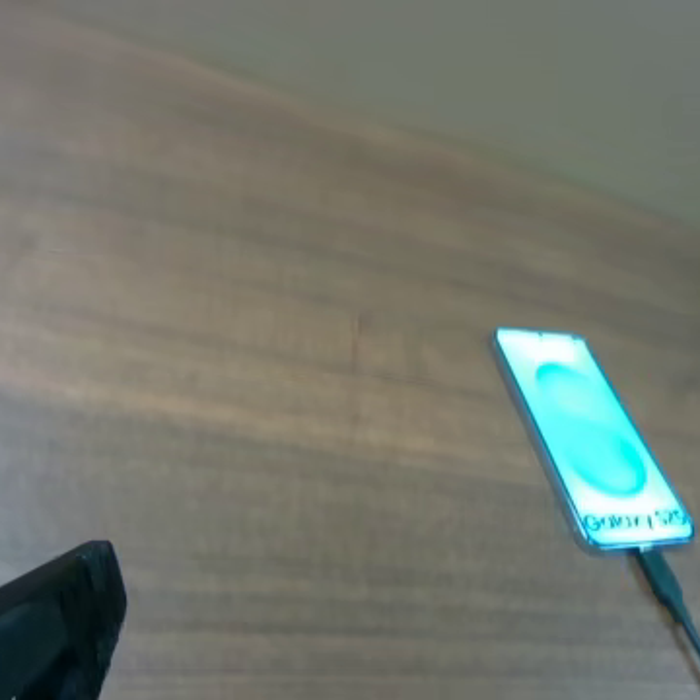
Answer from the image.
The arm's lateral step to align the jaws with the phone at <625, 512> is nine centimetres to the right.
Depth-wise, along the approach, the phone at <625, 512> lies in front of the fingers by seventeen centimetres.
